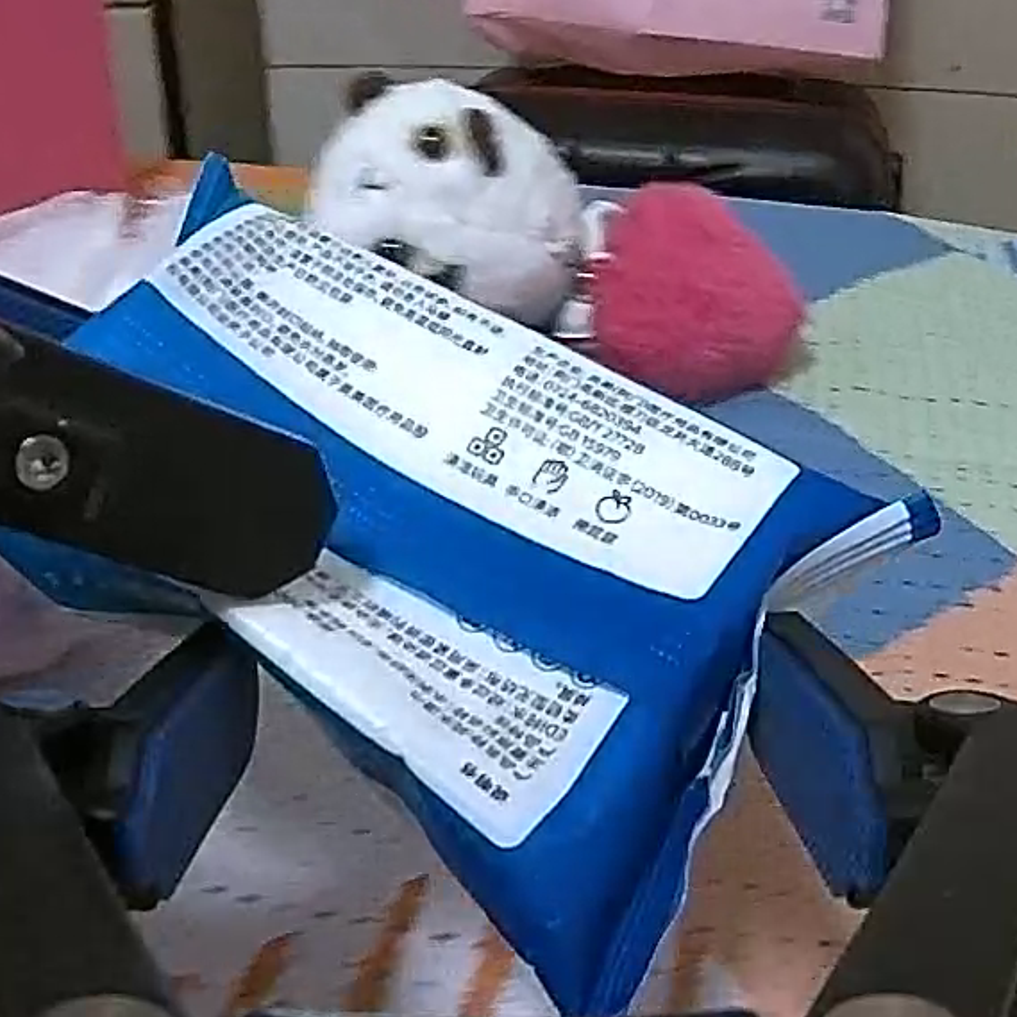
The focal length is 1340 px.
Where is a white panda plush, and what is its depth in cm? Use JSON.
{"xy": [429, 176], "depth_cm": 33.8}
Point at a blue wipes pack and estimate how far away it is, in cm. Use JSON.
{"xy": [529, 610], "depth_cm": 14.3}
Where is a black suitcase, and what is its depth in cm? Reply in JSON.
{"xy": [748, 134], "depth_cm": 94.9}
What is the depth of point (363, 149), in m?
0.348
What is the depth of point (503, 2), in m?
0.987
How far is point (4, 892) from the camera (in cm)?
6.8
